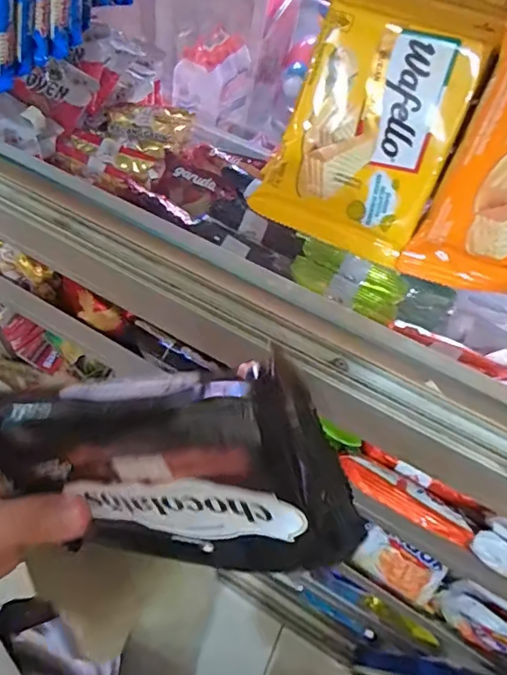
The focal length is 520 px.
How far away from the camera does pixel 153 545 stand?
0.238m

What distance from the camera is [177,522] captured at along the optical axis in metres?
0.221

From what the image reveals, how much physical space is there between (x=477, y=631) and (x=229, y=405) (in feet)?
2.047

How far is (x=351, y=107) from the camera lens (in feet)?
0.933

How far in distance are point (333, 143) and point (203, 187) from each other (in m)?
0.294

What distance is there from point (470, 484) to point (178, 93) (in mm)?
612

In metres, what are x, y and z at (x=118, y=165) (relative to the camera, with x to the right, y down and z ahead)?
(-0.155, -0.198, 0.562)

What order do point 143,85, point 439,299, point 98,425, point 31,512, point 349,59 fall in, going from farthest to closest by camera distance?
point 439,299 > point 143,85 > point 349,59 > point 31,512 > point 98,425

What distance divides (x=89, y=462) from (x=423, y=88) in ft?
0.812

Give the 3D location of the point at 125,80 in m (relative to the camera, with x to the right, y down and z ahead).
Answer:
(-0.160, -0.319, 0.595)

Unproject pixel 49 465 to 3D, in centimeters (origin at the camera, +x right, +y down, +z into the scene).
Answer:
(-8.2, 4.9, 21.0)

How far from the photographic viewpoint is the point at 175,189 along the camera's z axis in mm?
568

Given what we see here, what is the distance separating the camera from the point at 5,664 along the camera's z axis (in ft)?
1.091

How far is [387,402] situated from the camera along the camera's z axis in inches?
10.89

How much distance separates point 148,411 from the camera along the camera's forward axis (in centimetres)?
18.0

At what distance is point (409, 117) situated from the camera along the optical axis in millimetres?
279

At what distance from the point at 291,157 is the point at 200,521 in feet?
0.657

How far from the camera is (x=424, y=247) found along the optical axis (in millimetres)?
295

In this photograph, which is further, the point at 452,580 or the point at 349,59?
the point at 452,580

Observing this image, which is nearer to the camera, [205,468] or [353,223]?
[205,468]

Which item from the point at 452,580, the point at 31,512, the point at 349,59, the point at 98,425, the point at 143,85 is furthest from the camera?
the point at 452,580
